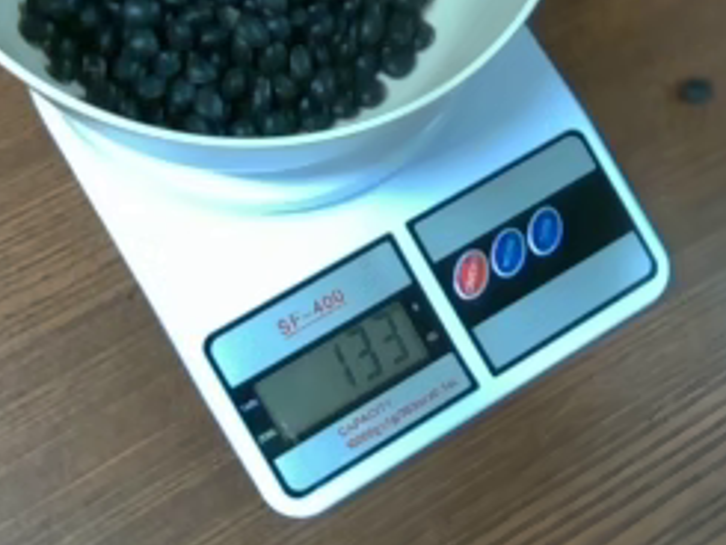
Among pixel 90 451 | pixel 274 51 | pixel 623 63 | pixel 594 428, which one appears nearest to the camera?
pixel 274 51

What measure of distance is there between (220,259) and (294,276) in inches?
0.90

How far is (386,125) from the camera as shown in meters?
0.224

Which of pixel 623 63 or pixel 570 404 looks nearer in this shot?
pixel 570 404

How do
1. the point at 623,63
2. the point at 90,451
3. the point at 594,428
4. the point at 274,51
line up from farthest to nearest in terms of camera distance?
1. the point at 623,63
2. the point at 594,428
3. the point at 90,451
4. the point at 274,51

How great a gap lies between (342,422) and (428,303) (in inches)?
1.78

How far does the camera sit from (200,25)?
27.3cm

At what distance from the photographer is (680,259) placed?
1.101 ft

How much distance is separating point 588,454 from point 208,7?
184 millimetres

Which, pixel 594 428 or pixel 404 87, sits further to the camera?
pixel 594 428

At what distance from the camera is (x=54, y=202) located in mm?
311

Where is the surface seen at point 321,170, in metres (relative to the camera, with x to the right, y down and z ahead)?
(-0.012, -0.028, 0.269)

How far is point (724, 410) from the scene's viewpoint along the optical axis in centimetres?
32.5

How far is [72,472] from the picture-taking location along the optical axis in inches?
11.51

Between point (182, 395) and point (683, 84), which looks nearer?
point (182, 395)

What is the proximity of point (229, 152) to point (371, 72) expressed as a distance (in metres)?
0.079

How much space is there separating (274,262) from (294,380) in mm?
36

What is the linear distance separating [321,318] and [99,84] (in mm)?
93

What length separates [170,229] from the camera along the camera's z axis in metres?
0.289

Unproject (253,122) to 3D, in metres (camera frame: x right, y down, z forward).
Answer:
(-0.031, -0.042, 0.272)

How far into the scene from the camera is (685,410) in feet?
1.061

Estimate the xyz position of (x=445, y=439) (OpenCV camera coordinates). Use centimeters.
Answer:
(2.7, 5.4, 31.0)

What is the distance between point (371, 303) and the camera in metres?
0.295
